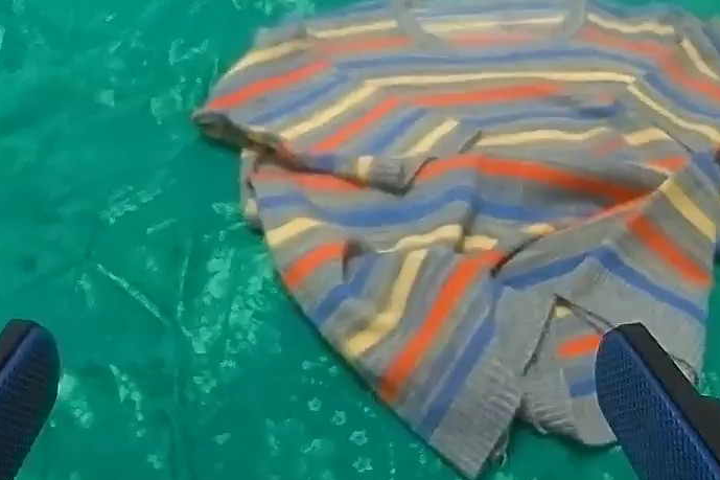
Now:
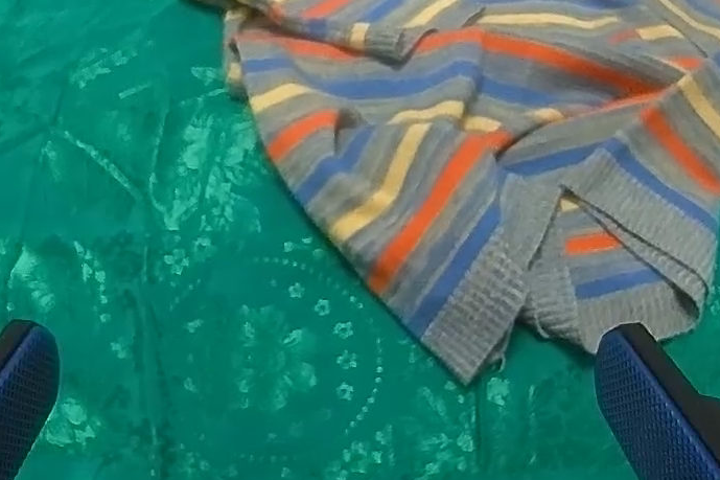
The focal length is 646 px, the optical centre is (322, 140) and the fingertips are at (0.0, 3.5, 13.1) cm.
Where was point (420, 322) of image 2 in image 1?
[427, 427]
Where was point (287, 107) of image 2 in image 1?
[300, 239]
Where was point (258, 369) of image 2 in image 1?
[283, 475]
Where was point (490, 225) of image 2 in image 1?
[485, 337]
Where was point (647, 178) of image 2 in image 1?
[635, 278]
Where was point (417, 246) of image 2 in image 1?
[420, 360]
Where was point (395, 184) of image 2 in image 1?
[399, 306]
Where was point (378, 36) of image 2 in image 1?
[381, 167]
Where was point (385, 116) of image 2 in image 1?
[389, 243]
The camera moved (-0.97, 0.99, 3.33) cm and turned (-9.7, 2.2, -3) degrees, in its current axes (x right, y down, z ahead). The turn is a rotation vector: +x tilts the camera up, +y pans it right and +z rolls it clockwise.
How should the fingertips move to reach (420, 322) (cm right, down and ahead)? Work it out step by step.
Match in image 1: (427, 427)
Lens distortion: too large to triangulate
Depth ≈ 27.2 cm
Right of the camera ≈ 4.3 cm
Down from the camera ≈ 7.9 cm
From the fingertips = (right, down, depth) − fingertips = (4.3, 7.9, 27.2) − (0.0, 3.5, 13.1) = (4.3, 4.4, 14.1) cm
Between the fingers? no
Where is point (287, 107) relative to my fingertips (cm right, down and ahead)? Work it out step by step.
Match in image 1: (300, 239)
Lens distortion: small
Without the rotation = (300, 239) rotated by (9.7, -2.2, 3) degrees = (273, 127)
Disparity in y = 127 − 107 = 20 px
Pixels from centre = 127 − 140 = -13 px
Depth = (focal length × move down − pixels from centre × move ahead) ÷ disparity = (646 × 0.99 − (-13) × 3.33) ÷ 20 = (639.54 − (-43.29)) ÷ 20 = 682.83 ÷ 20 = 34.1 cm
Right of the camera = (x − centre x) × depth ÷ focal length = (287 − 322) × 34.1 ÷ 646 = -1.8 cm
Down from the camera = (y − centre y) × depth ÷ focal length = (107 − 140) × 34.1 ÷ 646 = -1.7 cm
From the fingertips = (right, down, depth) − fingertips = (-1.8, -1.7, 34.1) − (0.0, 3.5, 13.1) = (-1.8, -5.2, 21.0) cm
Between the fingers? no
